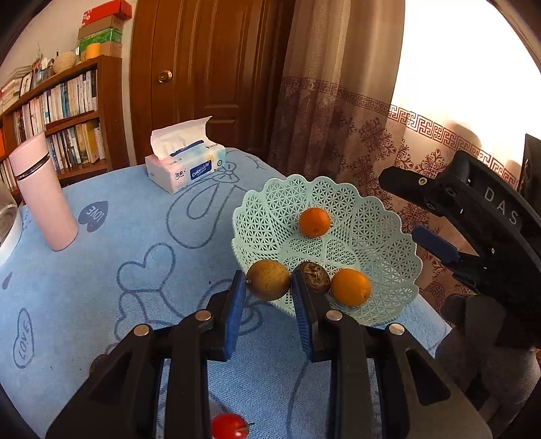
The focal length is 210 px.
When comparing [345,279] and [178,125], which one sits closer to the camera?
[345,279]

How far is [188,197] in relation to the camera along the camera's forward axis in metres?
0.305

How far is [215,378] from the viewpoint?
5.18 inches

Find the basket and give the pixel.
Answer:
(389, 216)

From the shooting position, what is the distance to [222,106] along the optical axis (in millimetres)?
969

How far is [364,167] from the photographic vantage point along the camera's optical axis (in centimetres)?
77.3

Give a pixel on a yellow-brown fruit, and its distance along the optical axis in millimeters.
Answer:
(267, 279), 117 millimeters

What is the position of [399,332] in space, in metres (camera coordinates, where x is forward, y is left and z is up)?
(0.060, -0.050, -0.042)

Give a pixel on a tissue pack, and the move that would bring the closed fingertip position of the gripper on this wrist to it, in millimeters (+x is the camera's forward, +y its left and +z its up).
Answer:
[185,165], offset (176, 133, 126)

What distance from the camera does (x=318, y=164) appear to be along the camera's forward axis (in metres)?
0.820

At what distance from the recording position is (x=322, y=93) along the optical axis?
0.649 meters

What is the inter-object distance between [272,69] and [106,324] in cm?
120.7

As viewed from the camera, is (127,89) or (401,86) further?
(127,89)

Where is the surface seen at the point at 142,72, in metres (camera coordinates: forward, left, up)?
(0.697, 0.640, 0.760)

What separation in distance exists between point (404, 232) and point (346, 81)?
61.7 centimetres

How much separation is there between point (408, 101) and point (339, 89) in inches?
13.84

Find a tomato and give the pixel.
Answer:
[229, 426]

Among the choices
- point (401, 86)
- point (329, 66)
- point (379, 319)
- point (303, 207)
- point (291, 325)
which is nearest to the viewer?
point (379, 319)

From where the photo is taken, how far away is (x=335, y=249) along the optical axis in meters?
0.259

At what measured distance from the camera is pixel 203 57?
76.0cm

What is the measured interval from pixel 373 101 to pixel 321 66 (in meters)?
0.235

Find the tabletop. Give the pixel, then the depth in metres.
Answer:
(135, 236), 0.231 metres

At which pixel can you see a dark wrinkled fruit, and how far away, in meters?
(316, 277), 0.198 meters
